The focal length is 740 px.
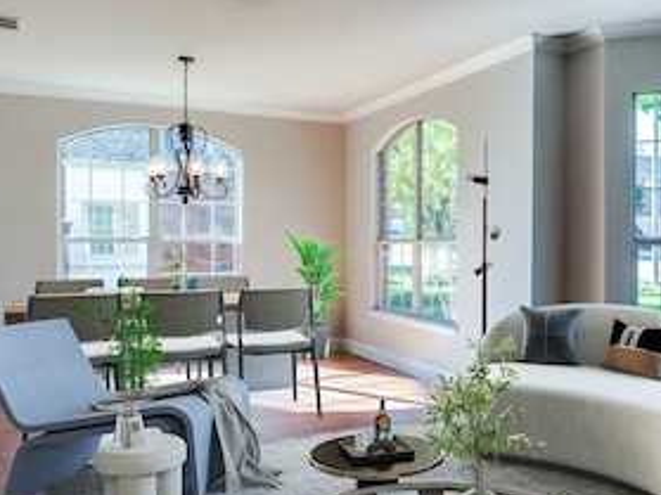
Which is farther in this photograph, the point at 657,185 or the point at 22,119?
the point at 22,119

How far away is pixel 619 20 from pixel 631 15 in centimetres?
11

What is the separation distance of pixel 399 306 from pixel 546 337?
3.24 m

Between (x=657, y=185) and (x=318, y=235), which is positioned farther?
(x=318, y=235)

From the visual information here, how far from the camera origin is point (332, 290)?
792cm

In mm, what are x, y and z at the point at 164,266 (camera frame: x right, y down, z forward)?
(-1585, 196, 7518)

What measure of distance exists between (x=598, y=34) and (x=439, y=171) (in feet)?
7.12

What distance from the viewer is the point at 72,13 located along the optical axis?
16.4 ft

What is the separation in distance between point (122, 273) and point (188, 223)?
0.82m

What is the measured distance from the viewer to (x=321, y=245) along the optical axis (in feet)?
27.5

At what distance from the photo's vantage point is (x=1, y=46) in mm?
5939

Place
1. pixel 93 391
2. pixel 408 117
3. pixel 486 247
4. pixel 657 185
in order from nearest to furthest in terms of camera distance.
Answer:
pixel 93 391
pixel 657 185
pixel 486 247
pixel 408 117

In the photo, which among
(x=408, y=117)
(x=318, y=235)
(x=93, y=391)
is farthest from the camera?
(x=318, y=235)

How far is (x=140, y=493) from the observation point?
2983 millimetres

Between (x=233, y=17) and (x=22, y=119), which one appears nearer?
(x=233, y=17)

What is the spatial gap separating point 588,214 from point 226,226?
4182mm

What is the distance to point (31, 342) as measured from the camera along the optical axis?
3859mm

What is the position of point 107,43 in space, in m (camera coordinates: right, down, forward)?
(-1.60, -1.48, 5.74)

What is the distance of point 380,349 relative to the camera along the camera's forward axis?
7643mm

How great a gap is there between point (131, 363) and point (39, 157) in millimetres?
4682

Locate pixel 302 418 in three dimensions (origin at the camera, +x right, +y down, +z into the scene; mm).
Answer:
(-179, 1192, 5195)

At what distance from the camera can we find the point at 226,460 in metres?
3.65

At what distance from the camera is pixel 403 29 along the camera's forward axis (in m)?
5.17
